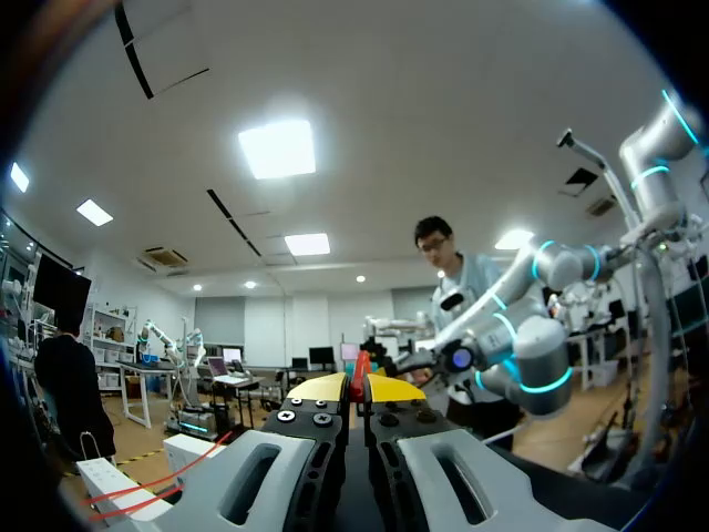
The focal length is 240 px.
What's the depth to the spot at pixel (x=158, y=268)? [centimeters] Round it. 341 cm
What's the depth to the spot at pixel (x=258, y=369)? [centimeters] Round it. 461 cm
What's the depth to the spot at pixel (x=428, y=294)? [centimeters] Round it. 508 cm
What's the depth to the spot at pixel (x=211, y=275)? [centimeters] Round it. 387 cm
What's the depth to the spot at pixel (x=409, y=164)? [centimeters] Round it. 202 cm
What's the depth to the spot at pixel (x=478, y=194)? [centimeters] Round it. 243 cm
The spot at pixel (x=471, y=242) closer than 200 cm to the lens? No
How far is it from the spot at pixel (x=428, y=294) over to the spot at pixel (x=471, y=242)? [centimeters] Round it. 175 cm
